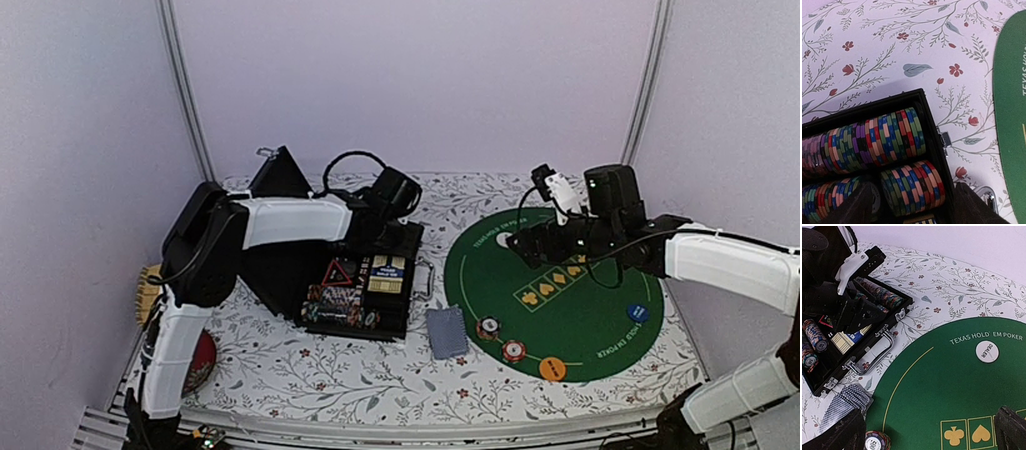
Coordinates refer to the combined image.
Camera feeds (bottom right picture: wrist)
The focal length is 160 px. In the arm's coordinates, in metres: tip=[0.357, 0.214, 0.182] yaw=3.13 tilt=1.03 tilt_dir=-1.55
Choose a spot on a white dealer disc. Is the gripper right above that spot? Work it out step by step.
White dealer disc: pixel (987, 351)
Going straight down, the gripper lands at: (936, 425)
Offset right in the image ≈ 0.106 m
Offset up in the image ≈ 0.131 m
Image right, in the arm's axes = (cos(yaw), sin(yaw)) = (cos(3.13), sin(3.13)) = (-1.000, 0.012)
Image up, in the arm's axes = (-sin(yaw), cos(yaw)) = (-0.012, -1.000)
Move = offset right × image right + offset up × image up = 0.106 × (-1.000, 0.012) + 0.131 × (-0.012, -1.000) = (-0.108, -0.130) m
Target = tip + move = (0.357, 0.214) + (-0.108, -0.130) = (0.249, 0.084) m
Length of the move = √((-0.108)² + (-0.130)²) = 0.169 m
Lined up (within 0.02 m)? 0.169 ≥ 0.02, so no
